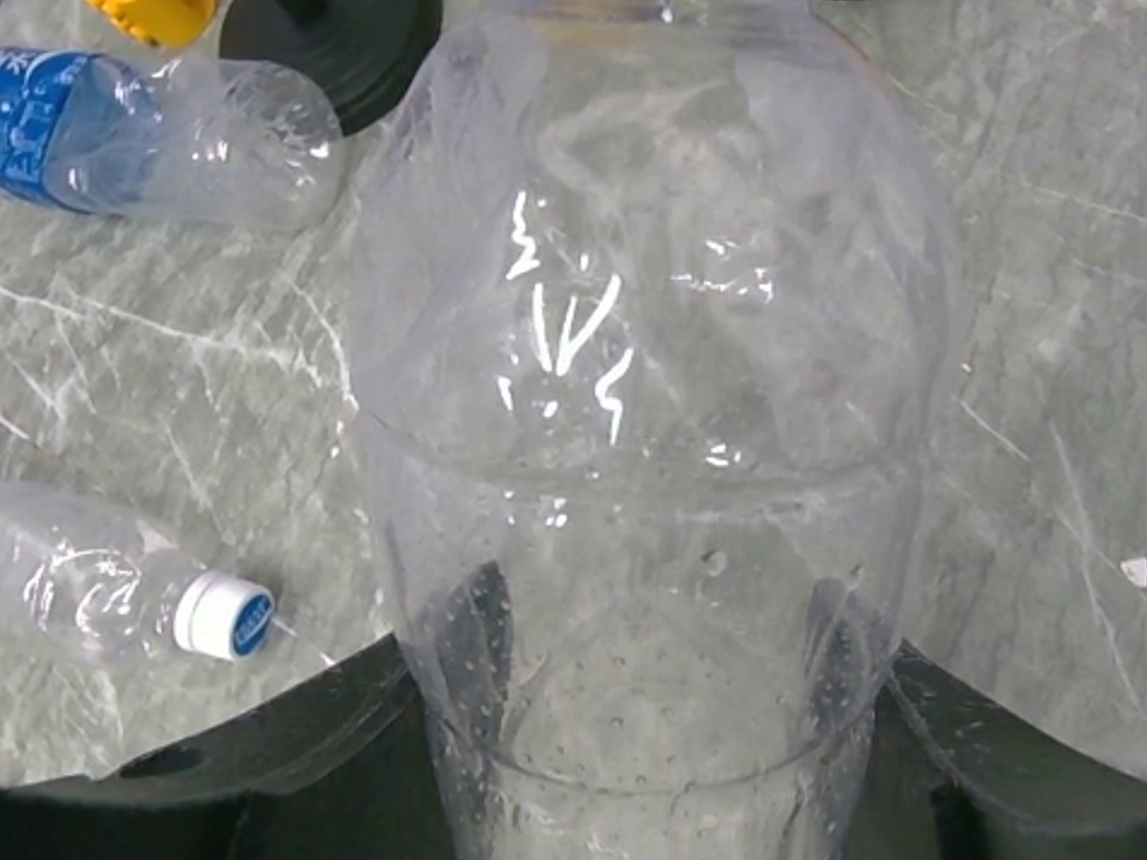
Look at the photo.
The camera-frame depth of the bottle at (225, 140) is 38 centimeters.
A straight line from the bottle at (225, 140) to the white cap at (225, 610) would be 19 centimeters long.
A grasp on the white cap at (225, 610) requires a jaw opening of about 3 centimeters.
